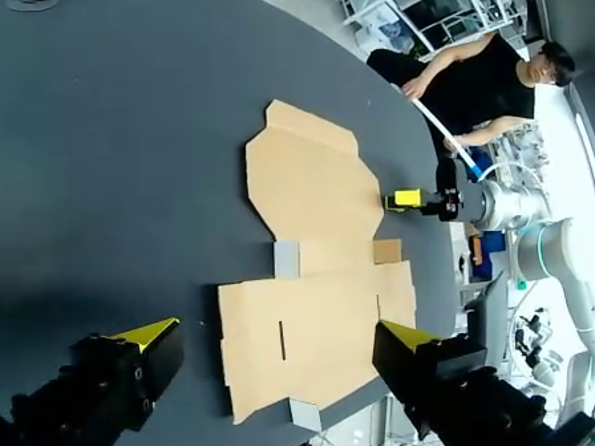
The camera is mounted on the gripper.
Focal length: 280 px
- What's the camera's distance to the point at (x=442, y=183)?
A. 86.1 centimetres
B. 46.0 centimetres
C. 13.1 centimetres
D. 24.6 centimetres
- B.
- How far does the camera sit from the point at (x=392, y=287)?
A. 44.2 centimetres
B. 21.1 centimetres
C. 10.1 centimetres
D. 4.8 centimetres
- A.
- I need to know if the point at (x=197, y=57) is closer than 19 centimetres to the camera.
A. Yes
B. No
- B.
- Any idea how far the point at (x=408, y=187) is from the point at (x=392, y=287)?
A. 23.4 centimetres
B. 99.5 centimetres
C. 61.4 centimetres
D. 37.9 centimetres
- A.
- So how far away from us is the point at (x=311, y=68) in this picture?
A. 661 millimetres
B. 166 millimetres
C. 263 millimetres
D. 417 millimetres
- D.
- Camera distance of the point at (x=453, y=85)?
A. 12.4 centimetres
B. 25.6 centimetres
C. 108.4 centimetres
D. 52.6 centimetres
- C.
